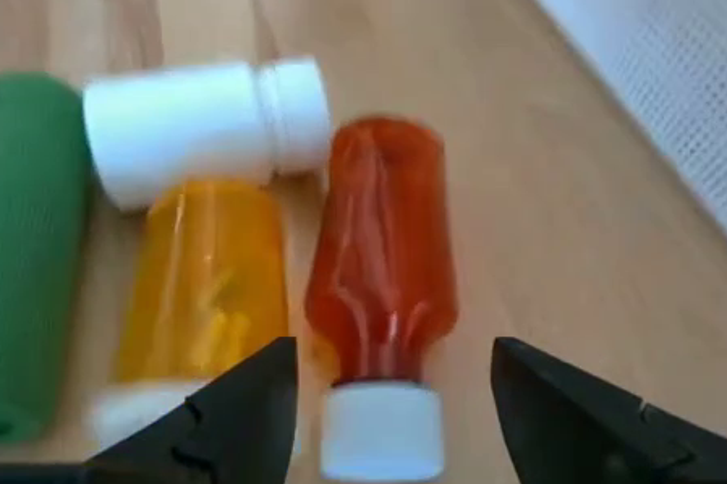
Prompt: If the picture stays fixed, which way must the frame move to put the white cylinder at (230, 118) in the centre, left or right?
A. right
B. left
Response: B. left

Prompt: If the white cylinder at (230, 118) were pushed to the left in the image, would it end up nearer the photo's centre?
A. yes
B. no
Response: B. no

